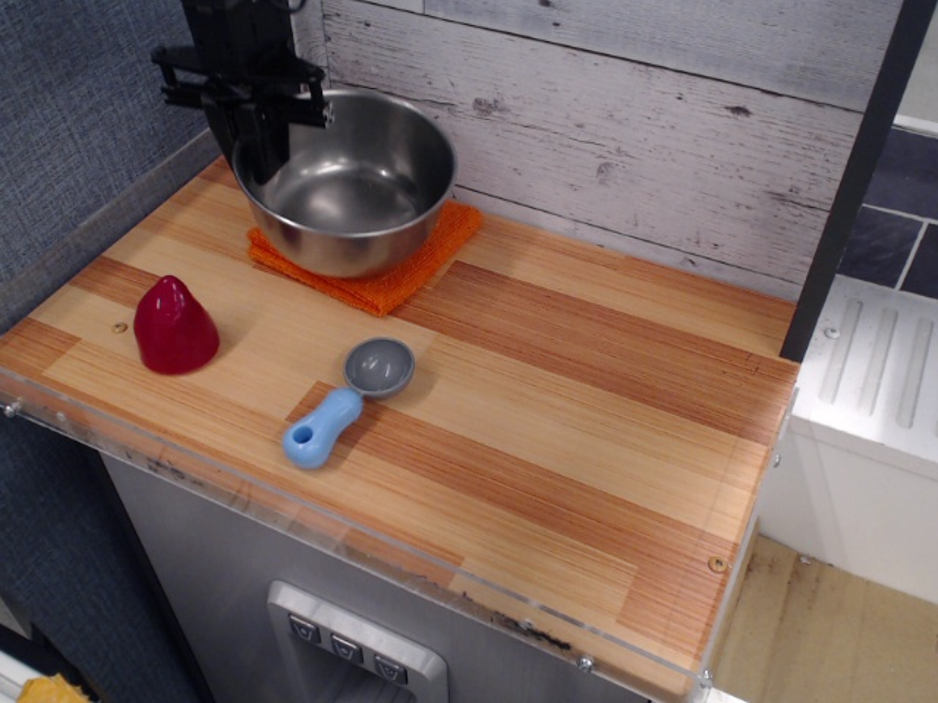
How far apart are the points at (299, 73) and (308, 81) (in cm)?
0.7
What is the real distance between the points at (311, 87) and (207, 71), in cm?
5.6
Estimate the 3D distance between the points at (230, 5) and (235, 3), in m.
0.004
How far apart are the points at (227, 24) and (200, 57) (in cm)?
3.1
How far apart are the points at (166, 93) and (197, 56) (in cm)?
3.2
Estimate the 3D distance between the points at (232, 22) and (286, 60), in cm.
3.6
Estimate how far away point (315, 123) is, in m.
0.466
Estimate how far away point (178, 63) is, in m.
0.468
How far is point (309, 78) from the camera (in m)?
0.446
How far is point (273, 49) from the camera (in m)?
0.468
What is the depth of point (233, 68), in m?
0.452
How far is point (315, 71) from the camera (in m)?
0.451
